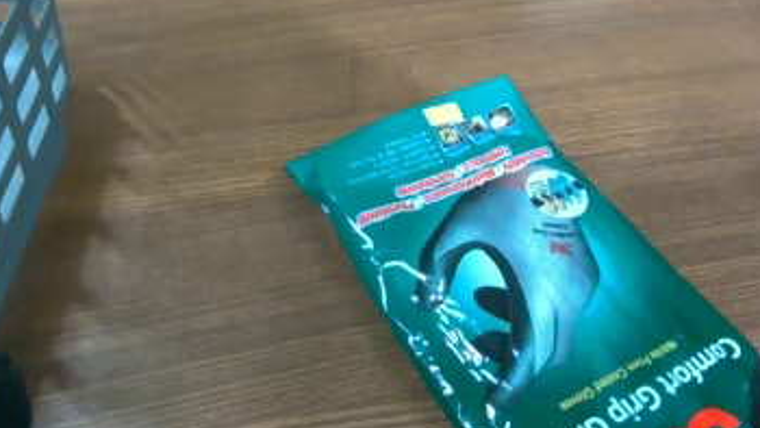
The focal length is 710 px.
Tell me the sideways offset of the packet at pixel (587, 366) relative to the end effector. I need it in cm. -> 8.0 centimeters to the right
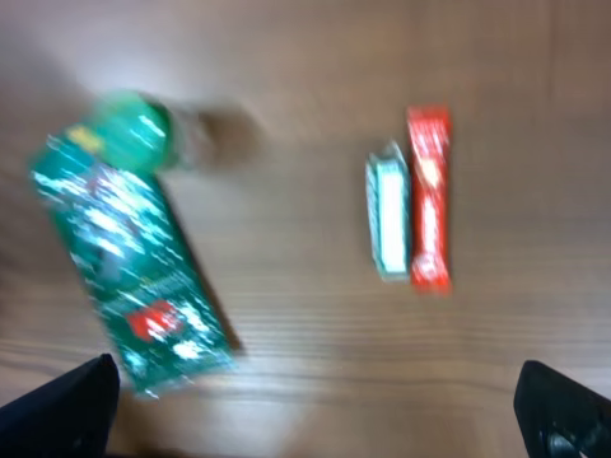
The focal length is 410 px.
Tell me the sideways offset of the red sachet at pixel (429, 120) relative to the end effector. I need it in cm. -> 9.3 centimeters to the right
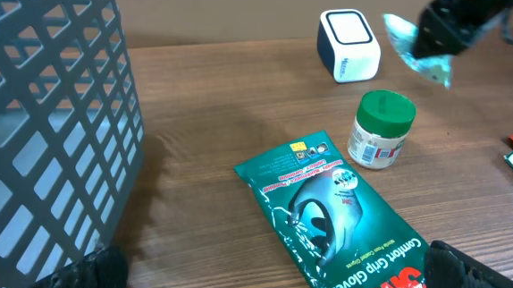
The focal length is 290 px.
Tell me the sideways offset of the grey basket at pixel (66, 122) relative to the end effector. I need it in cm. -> 14.1 centimeters to the left
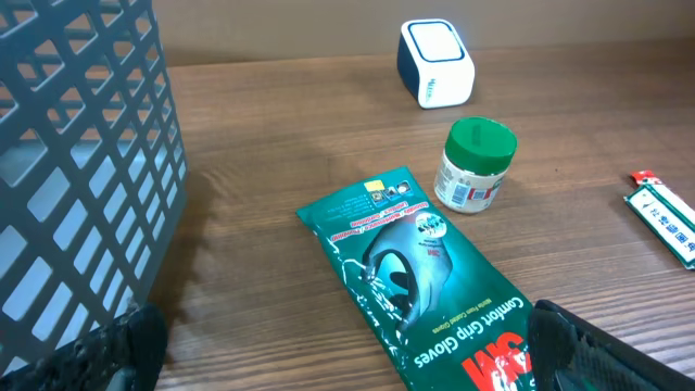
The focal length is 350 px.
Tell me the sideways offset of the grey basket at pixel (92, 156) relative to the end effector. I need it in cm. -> 14.1 centimeters to the left
